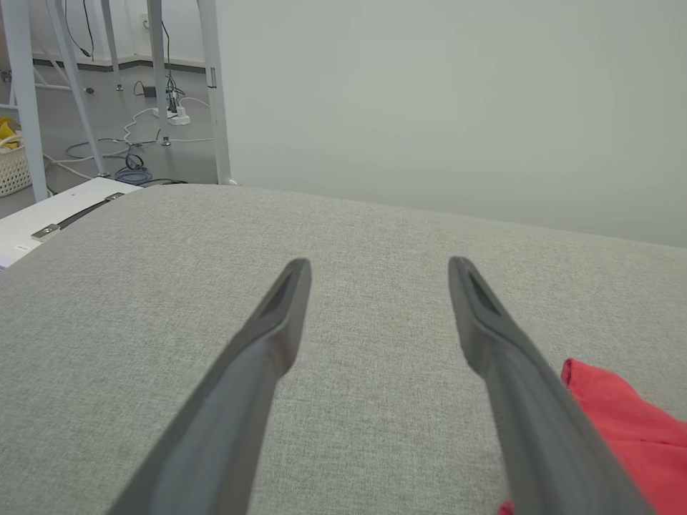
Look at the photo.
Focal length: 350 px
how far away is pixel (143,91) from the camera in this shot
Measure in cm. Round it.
Approximately 213 cm
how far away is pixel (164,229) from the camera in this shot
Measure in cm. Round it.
Approximately 37 cm
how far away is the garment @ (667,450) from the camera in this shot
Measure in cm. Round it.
Approximately 18 cm
